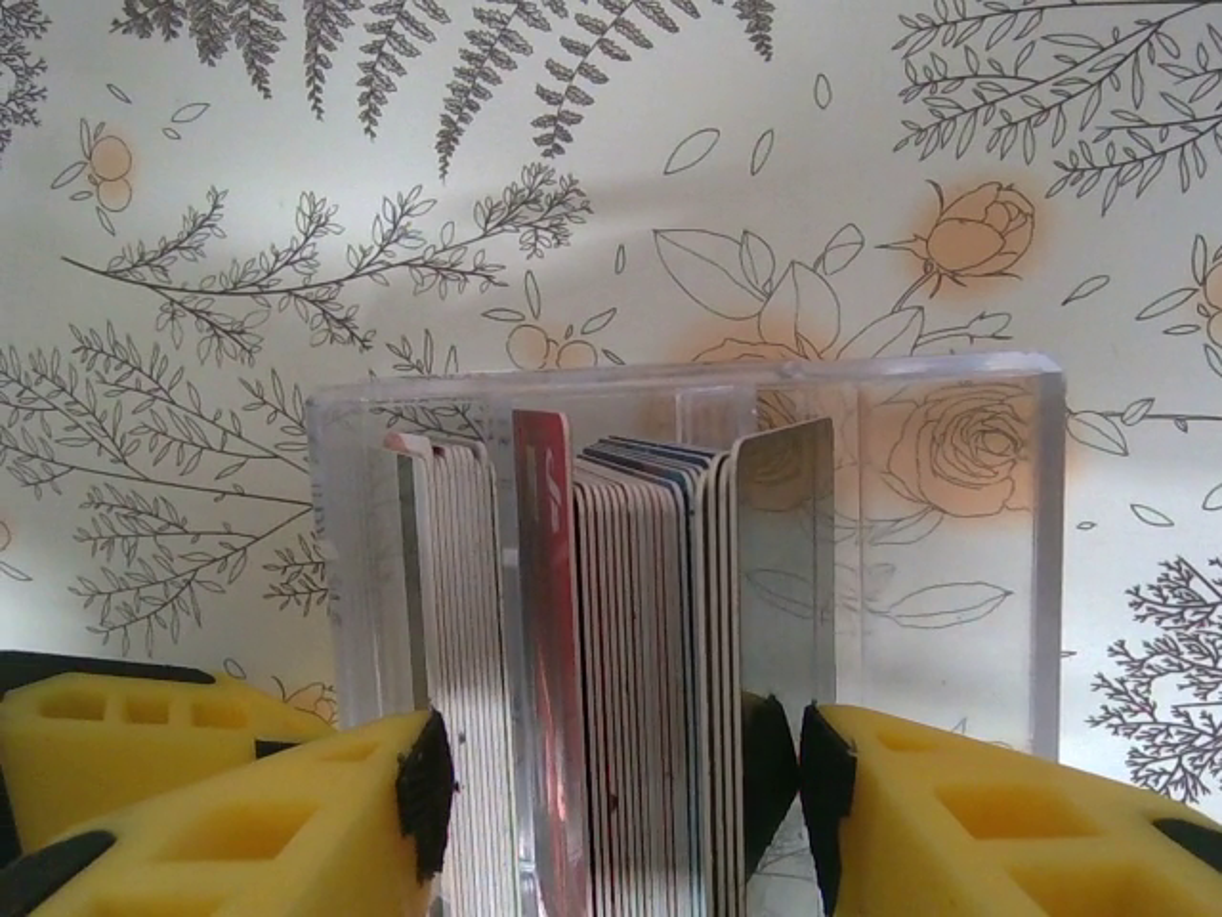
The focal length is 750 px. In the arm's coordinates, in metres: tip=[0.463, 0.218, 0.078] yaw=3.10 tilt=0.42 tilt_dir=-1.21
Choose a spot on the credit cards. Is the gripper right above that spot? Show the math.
Credit cards: at (611, 669)
Going straight down, the gripper lands at: (626, 742)
Gap right in the image ≈ 0.000 m
Gap up in the image ≈ 0.011 m
Image right, in the arm's axes = (cos(yaw), sin(yaw)) = (cos(3.10), sin(3.10)) = (-0.999, 0.042)
Image up, in the arm's axes = (-sin(yaw), cos(yaw)) = (-0.042, -0.999)
Move = gap right × image right + gap up × image up = 0.000 × (-0.999, 0.042) + 0.011 × (-0.042, -0.999) = (0.000, -0.011) m
New position = tip + move = (0.463, 0.218) + (0.000, -0.011) = (0.463, 0.207) m
Length of the move = √(0.000² + (-0.011)²) = 0.011 m
Lined up (within 0.02 m)? 0.011 < 0.02, so yes
